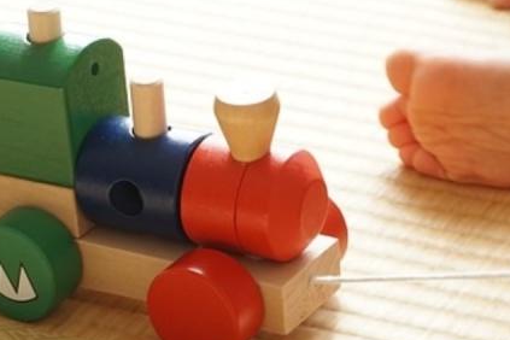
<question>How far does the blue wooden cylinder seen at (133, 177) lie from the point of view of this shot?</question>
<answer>99 centimeters</answer>
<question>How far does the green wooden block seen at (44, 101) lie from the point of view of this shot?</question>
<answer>99 centimeters</answer>
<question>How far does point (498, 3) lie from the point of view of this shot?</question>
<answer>127 centimeters</answer>
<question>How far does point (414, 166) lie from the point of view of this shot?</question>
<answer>112 centimeters</answer>
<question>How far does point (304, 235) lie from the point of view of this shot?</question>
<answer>99 centimeters</answer>
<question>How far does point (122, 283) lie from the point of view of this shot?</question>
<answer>102 centimeters</answer>
